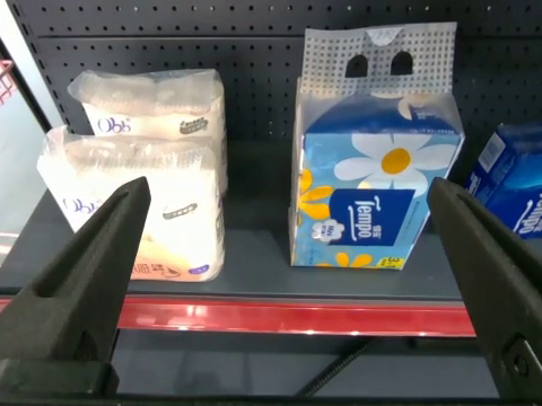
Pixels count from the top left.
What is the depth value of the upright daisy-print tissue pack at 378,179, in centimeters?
34.5

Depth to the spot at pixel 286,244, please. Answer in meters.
0.476

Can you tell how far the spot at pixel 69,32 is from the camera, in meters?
0.489

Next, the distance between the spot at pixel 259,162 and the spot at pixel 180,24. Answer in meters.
0.220

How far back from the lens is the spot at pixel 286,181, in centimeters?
55.2

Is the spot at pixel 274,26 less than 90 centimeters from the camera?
Yes

